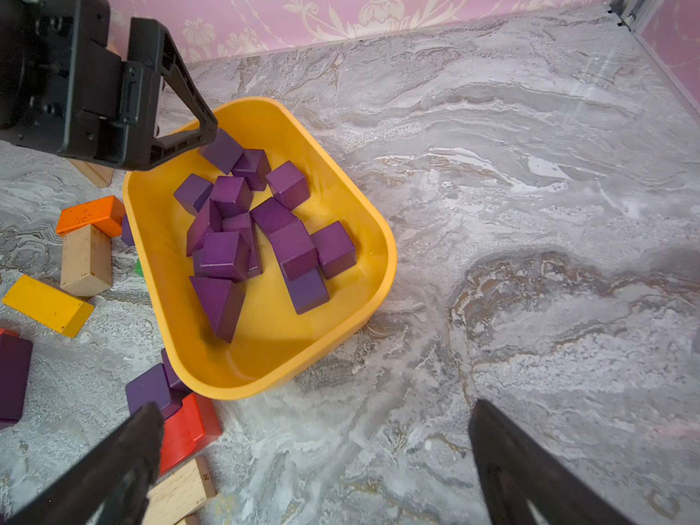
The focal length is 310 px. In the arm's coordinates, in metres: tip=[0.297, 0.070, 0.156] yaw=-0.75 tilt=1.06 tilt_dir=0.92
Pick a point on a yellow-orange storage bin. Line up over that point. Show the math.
Yellow-orange storage bin: at (385, 257)
Where the gripper would land: (346, 445)
Offset right in the image ≈ 0.035 m
Offset up in the image ≈ 0.099 m
Image right, in the arm's axes = (cos(yaw), sin(yaw)) = (cos(-0.75), sin(-0.75)) = (0.732, -0.682)
Image up, in the arm's axes = (-sin(yaw), cos(yaw)) = (0.682, 0.732)
Move = offset right × image right + offset up × image up = 0.035 × (0.732, -0.682) + 0.099 × (0.682, 0.732) = (0.093, 0.049) m
Goal = tip + move = (0.297, 0.070) + (0.093, 0.049) = (0.390, 0.119) m
Distance to move = √(0.093² + 0.049²) = 0.105 m
Lined up already (within 0.02 m)? 0.105 ≥ 0.02, so no
